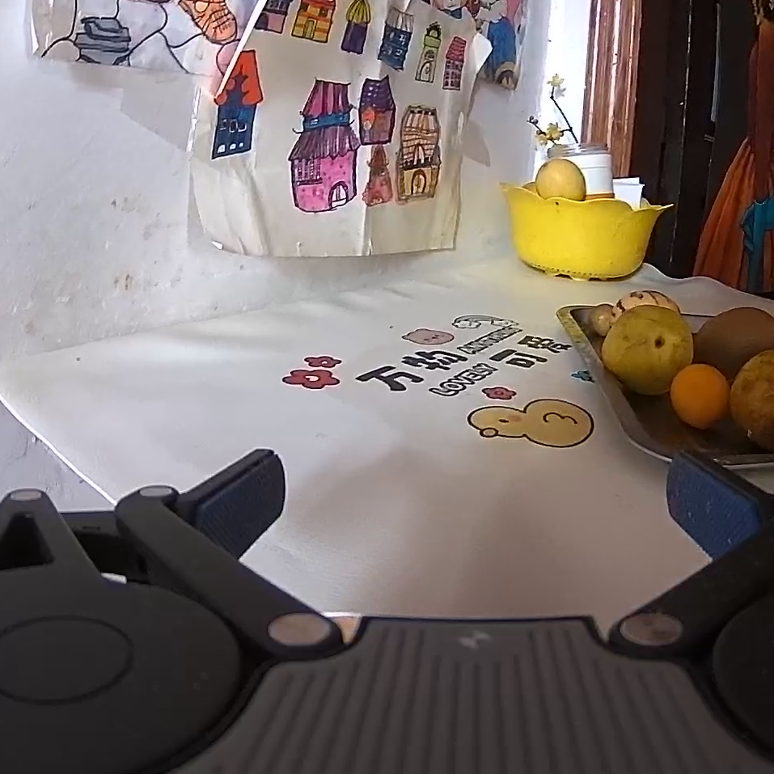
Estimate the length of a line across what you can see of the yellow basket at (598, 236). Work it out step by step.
Physical size ~ 16.6 cm
Edge pixels: (512, 225), (647, 246)
Apparent size = sqrt((647 - 512)**2 + (246 - 225)**2) = 137 px
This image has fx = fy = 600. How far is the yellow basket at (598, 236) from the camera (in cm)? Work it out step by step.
Depth = focal length * physical size / apparent size = 600 * 16.6 / 137 = 72.7 cm
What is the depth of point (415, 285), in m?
0.600
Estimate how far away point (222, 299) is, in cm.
41.9
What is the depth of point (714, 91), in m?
1.033
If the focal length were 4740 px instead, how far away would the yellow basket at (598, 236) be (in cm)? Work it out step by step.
Depth = focal length * physical size / apparent size = 4740 * 16.6 / 137 = 574.3 cm
